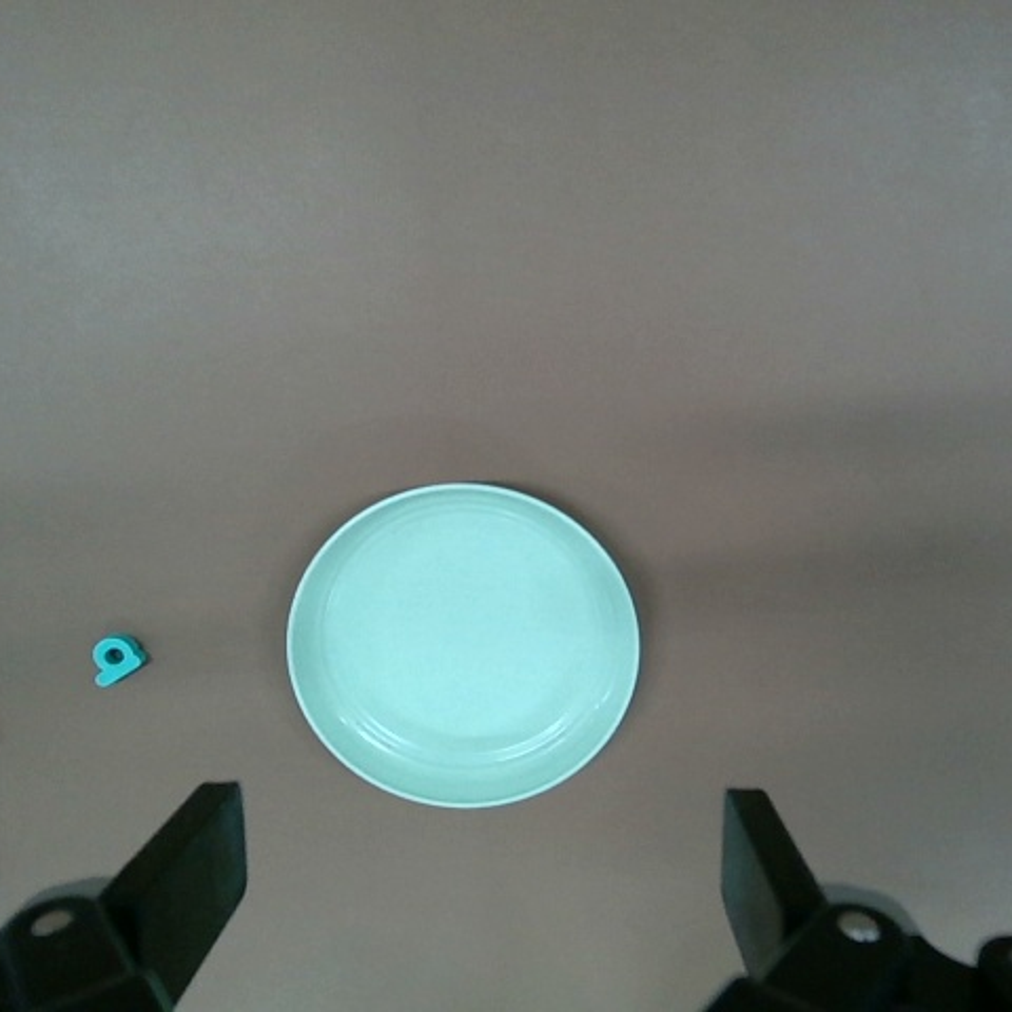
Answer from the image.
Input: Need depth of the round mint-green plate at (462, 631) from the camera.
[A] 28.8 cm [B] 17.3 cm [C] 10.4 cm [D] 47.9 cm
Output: D
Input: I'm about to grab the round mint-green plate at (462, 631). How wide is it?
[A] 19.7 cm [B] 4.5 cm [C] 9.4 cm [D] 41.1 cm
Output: A
